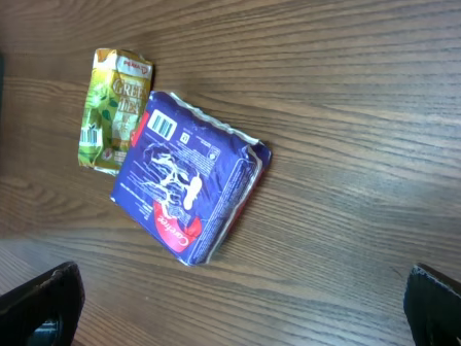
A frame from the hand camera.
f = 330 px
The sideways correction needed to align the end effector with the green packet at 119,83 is 13.6 cm left.
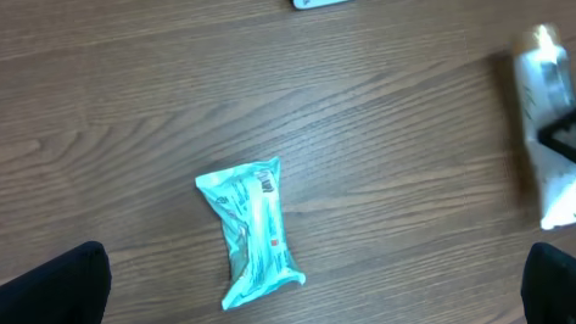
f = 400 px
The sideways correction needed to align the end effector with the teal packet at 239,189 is 6.7 cm left.
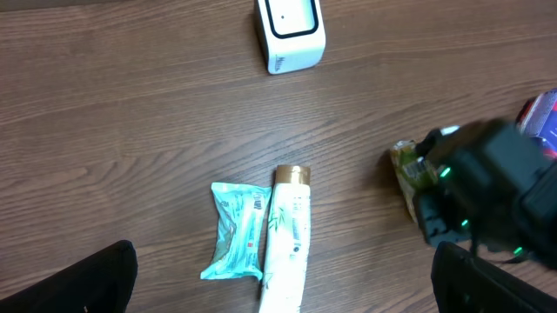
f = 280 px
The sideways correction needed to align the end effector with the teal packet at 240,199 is 5.3 cm left.
